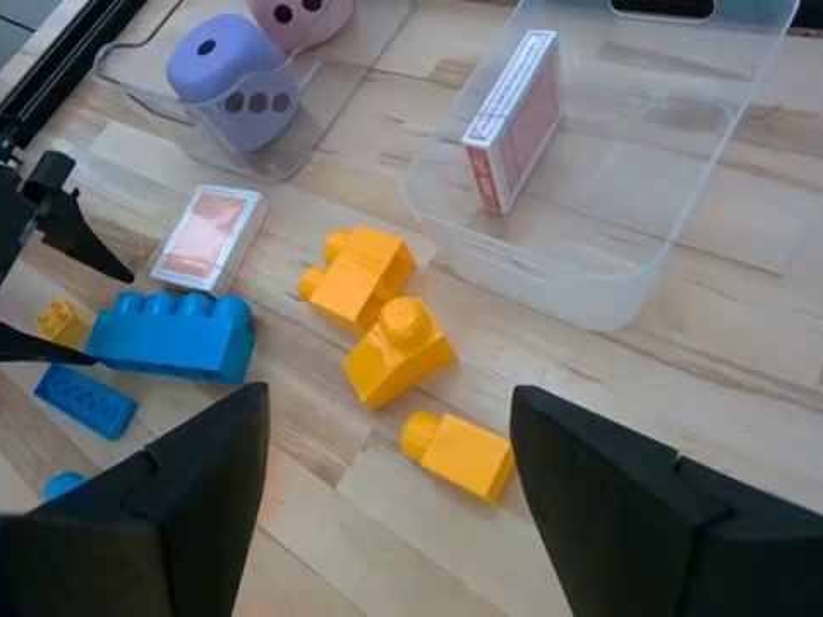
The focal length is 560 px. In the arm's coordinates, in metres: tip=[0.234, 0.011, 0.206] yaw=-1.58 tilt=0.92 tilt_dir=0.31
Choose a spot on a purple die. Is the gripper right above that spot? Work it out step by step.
Purple die: at (230, 77)
Spot straight below the gripper: (522, 531)
Offset right in the image ≈ -0.158 m
Offset up in the image ≈ 0.322 m
Image right, in the arm's axes = (cos(yaw), sin(yaw)) = (cos(-1.58), sin(-1.58)) = (-0.009, -1.000)
Image up, in the arm's axes = (-sin(yaw), cos(yaw)) = (1.000, -0.009)
Move = offset right · image right + offset up · image up = -0.158 · (-0.009, -1.000) + 0.322 · (1.000, -0.009) = (0.323, 0.155) m
New position = tip + move = (0.234, 0.011) + (0.323, 0.155) = (0.557, 0.166) m
Length of the move = √(0.323² + 0.155²) = 0.358 m
Lined up (within 0.02 m)? 0.358 ≥ 0.02, so no
